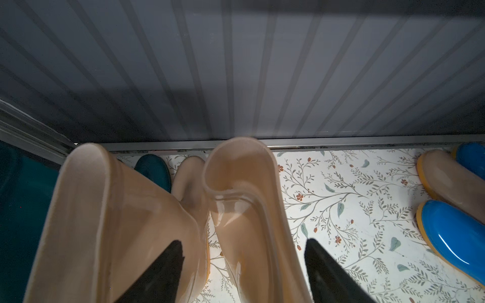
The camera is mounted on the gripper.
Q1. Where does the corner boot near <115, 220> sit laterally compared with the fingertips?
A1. left by 0.088 m

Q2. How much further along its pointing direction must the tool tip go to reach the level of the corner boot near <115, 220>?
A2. 0.022 m

